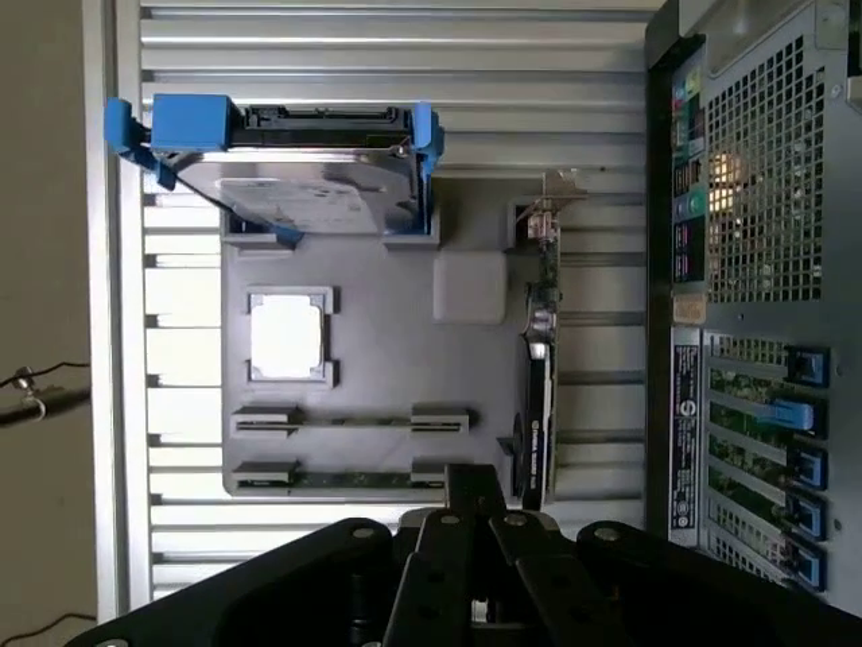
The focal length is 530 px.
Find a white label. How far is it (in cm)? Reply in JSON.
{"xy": [306, 205], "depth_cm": 26.0}
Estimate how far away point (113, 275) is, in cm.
35.1
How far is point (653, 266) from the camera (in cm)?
33.5
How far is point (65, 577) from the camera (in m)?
1.266
